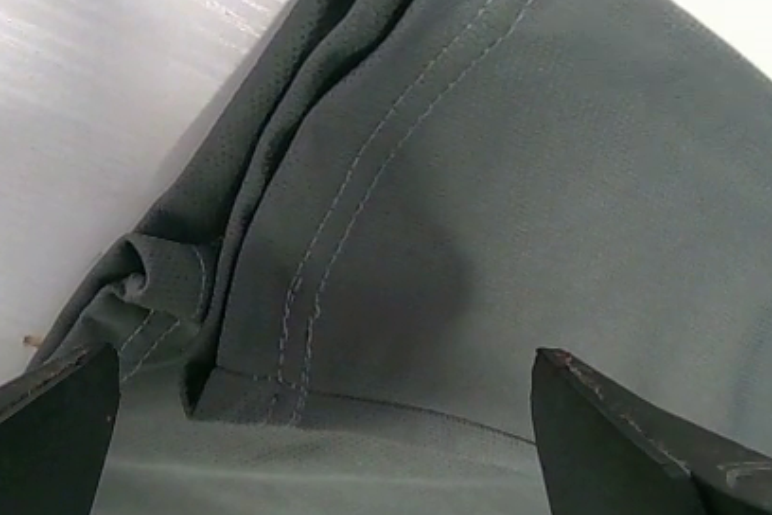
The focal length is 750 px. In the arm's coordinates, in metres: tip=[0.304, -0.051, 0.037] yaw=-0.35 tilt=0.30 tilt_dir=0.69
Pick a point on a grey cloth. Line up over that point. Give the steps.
Grey cloth: at (485, 154)
Going straight down, the gripper lands at: (307, 287)
Error right in the image ≈ 0.037 m
Error up in the image ≈ 0.032 m
Image right, in the arm's axes = (cos(yaw), sin(yaw)) = (cos(-0.35), sin(-0.35)) = (0.939, -0.343)
Image up, in the arm's axes = (-sin(yaw), cos(yaw)) = (0.343, 0.939)
Move = error right * image right + error up * image up = 0.037 * (0.939, -0.343) + 0.032 * (0.343, 0.939) = (0.046, 0.017) m
New position = tip + move = (0.304, -0.051) + (0.046, 0.017) = (0.350, -0.034) m
Distance to move = sqrt(0.046^2 + 0.017^2) = 0.049 m
Lined up already (within 0.02 m)? 0.049 >= 0.02, so no
